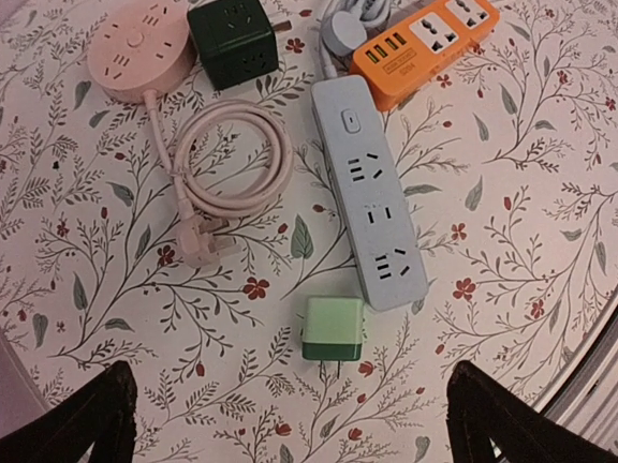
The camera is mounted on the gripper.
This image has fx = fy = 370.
Q1. If a sheet were pulled sideways across the picture so it covered the grey power strip before the dark green cube adapter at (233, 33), which side would it come from, left or right?
A) right B) left
A1. A)

Q2. If this photo were mirrored left-to-right, would the dark green cube adapter then appear to the right of the grey power strip?
A) yes B) no
A2. A)

